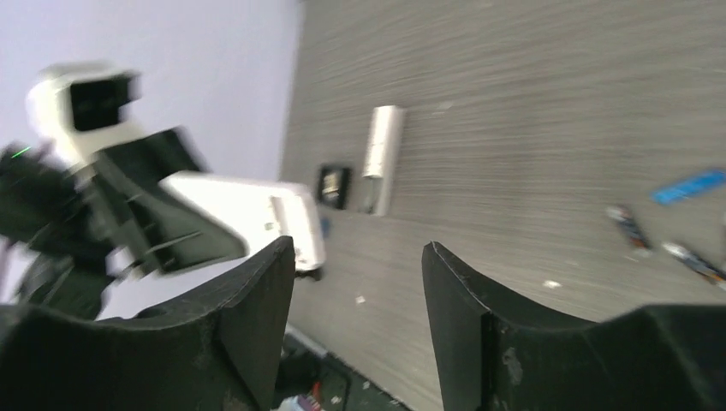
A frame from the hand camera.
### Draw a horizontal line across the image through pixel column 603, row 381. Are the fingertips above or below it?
In the image, the fingertips are above pixel column 603, row 381.

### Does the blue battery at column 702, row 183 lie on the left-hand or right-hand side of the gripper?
I'm going with right.

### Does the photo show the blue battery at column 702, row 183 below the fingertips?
No.

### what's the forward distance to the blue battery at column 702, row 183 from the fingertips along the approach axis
The blue battery at column 702, row 183 is 98 millimetres ahead.

